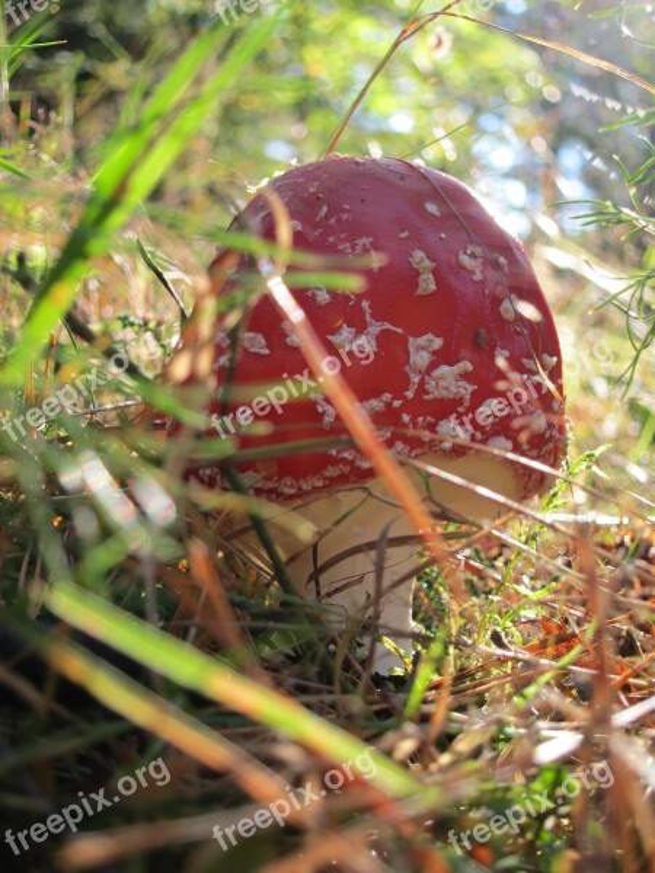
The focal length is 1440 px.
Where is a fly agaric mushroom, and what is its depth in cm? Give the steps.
Position in the image: (399, 365)
Endpoints: (377, 667), (412, 165)
Apparent size = sqrt((412 - 377)^2 + (667 - 165)^2) = 503 px
Real size: about 10.5 cm
Distance = focal length * real size / apparent size = 1440 * 10.5 / 503 = 30.1 cm
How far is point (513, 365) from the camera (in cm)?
30.5
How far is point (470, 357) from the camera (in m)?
0.30
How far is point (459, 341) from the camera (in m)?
0.30
